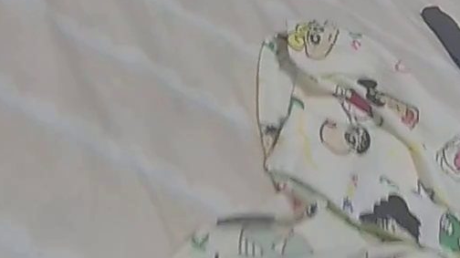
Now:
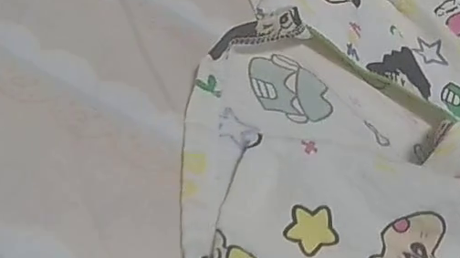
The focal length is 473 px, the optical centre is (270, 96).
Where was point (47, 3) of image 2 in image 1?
[86, 215]
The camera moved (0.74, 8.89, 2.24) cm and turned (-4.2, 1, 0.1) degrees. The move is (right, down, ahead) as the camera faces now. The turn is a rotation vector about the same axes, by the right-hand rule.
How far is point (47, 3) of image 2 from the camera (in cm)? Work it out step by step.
In image 1: (86, 215)
Lens distortion: too large to triangulate
Depth ≈ 21.0 cm
